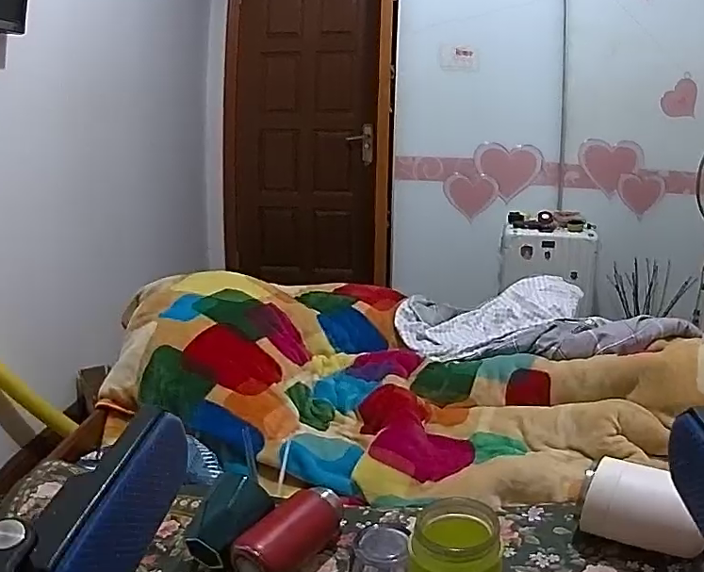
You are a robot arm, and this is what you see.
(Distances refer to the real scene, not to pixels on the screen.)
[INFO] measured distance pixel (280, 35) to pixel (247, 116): 47 cm.
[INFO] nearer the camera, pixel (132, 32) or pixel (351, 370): Pixel (351, 370).
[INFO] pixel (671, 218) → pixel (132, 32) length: 242 cm.
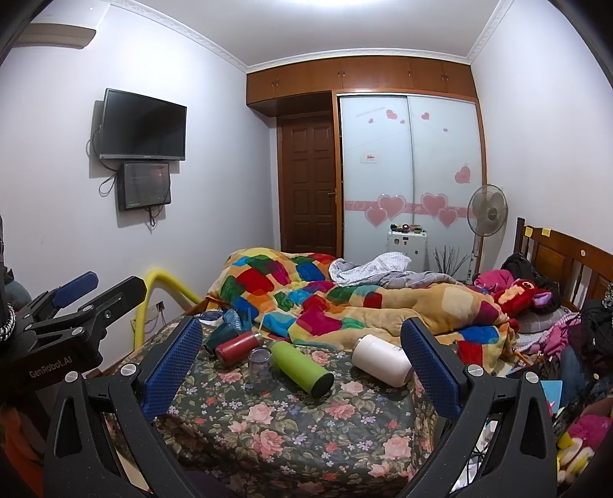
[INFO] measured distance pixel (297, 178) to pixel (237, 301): 240 cm.
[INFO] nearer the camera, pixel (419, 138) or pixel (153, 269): Pixel (153, 269).
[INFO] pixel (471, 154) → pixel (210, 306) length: 255 cm.
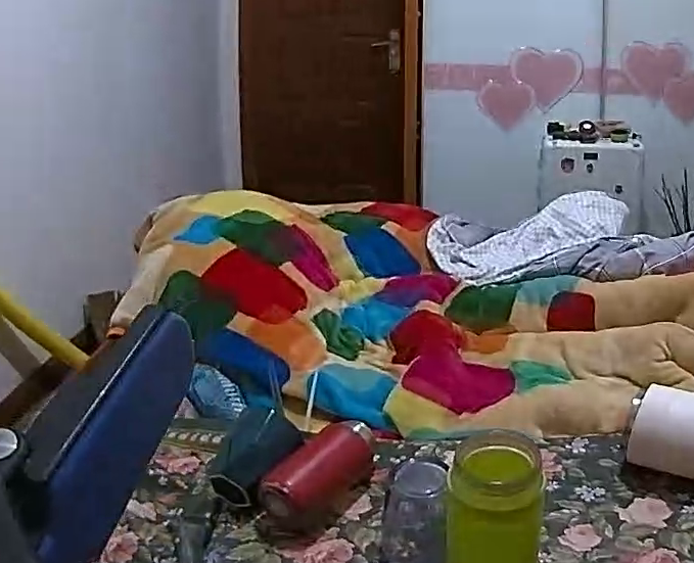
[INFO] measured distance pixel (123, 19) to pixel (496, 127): 148 cm.
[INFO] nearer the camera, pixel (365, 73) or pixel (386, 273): Pixel (386, 273).
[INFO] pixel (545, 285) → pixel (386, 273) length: 34 cm.
